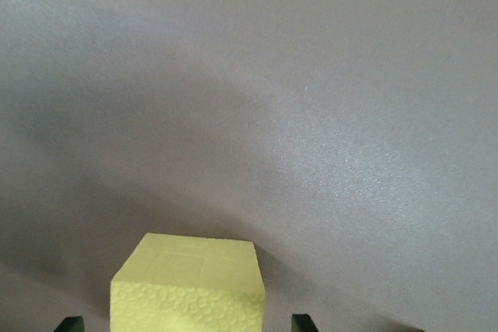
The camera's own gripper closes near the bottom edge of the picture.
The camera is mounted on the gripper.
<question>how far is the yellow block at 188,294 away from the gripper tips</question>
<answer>37 mm</answer>
